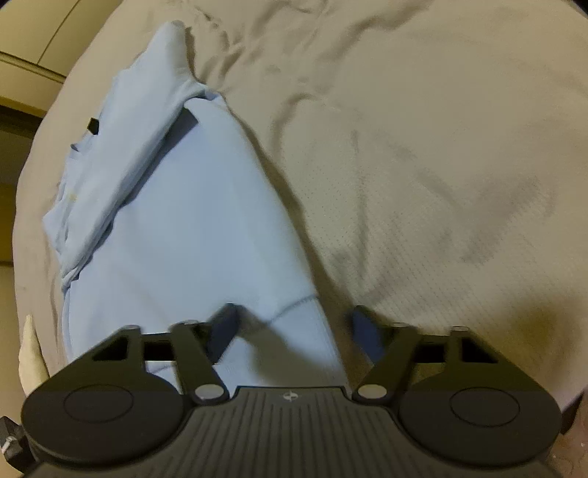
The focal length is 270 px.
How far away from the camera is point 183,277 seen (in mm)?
191

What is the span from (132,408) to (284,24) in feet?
0.980

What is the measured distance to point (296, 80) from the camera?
18.6 centimetres

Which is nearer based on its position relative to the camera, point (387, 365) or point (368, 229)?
point (387, 365)

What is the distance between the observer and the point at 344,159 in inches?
6.24

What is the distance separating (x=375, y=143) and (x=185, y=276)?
0.159 meters

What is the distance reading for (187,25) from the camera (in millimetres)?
280

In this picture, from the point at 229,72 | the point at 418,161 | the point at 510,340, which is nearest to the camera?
the point at 510,340

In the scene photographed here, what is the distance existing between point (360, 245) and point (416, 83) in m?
0.115

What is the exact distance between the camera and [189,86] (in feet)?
0.709

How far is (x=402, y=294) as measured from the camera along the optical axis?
132mm

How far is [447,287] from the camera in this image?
0.398 feet

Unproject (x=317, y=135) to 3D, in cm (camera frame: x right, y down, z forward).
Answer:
(1.8, -7.5, 17.1)

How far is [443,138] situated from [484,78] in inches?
2.46

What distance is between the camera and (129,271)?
228 mm

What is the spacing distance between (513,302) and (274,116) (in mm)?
199

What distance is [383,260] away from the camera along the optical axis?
139mm

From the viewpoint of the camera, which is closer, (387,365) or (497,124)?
(387,365)

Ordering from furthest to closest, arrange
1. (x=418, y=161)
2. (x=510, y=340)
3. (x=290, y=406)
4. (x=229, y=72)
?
(x=229, y=72)
(x=418, y=161)
(x=510, y=340)
(x=290, y=406)

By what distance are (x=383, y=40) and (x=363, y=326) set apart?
198mm

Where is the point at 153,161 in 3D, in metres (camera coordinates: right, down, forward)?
(-0.137, -0.087, 0.238)

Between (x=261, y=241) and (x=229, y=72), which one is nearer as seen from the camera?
(x=261, y=241)

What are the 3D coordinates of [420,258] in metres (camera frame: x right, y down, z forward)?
(0.067, 0.005, 0.130)
